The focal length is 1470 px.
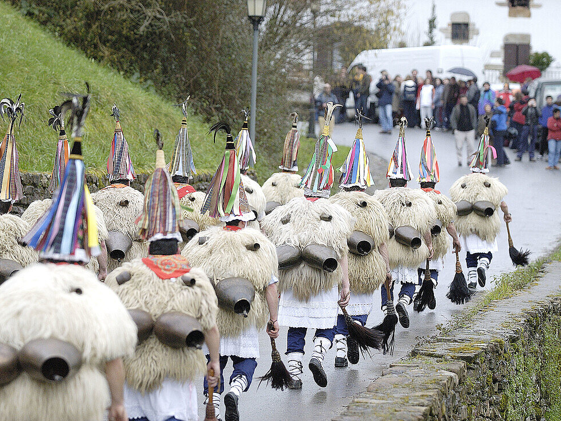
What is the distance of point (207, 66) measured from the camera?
34.2 metres

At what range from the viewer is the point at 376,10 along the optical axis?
43152 millimetres

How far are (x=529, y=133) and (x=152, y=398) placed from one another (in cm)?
3849

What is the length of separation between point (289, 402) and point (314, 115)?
32366 millimetres

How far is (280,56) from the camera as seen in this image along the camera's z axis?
37.8 meters

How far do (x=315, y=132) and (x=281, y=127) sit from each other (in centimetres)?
985

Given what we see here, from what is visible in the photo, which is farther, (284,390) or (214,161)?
(214,161)

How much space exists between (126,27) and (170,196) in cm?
2467

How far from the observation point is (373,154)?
43.1m

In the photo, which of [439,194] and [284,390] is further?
[439,194]

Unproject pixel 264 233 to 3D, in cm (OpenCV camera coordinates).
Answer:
(-15, 21, 1359)

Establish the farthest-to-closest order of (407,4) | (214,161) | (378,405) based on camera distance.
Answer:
1. (407,4)
2. (214,161)
3. (378,405)

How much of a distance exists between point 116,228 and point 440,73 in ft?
128

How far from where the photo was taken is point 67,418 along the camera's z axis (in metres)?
6.93

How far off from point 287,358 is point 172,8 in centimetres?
2016

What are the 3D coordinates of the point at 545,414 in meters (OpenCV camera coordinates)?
(2.82, 2.17, 15.60)

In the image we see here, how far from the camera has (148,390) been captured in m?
8.59

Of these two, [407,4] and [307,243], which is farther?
[407,4]

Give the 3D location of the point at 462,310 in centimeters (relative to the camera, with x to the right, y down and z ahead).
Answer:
(237, 131, 1906)

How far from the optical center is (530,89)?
53329 mm

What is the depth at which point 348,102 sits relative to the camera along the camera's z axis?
52.2m

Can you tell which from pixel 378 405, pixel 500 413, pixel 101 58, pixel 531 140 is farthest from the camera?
pixel 531 140

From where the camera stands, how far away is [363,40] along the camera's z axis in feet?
145
